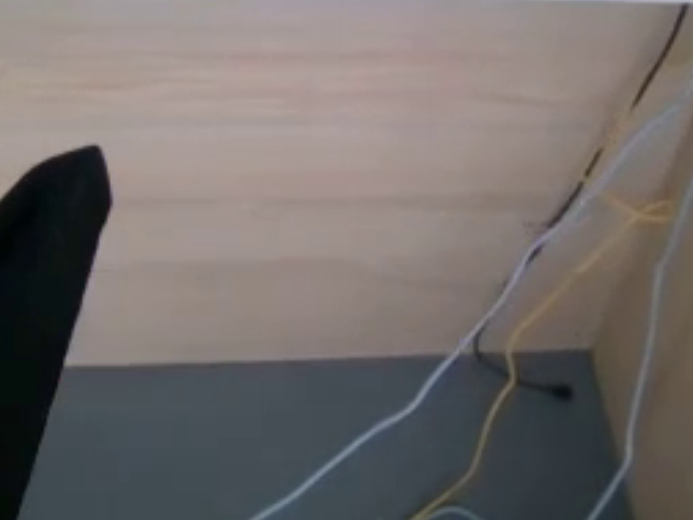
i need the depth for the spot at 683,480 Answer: 95.5 centimeters
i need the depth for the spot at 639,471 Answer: 106.6 centimeters
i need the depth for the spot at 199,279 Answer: 105.5 centimeters
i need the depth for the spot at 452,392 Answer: 115.8 centimeters
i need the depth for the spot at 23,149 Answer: 89.3 centimeters
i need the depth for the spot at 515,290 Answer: 109.9 centimeters
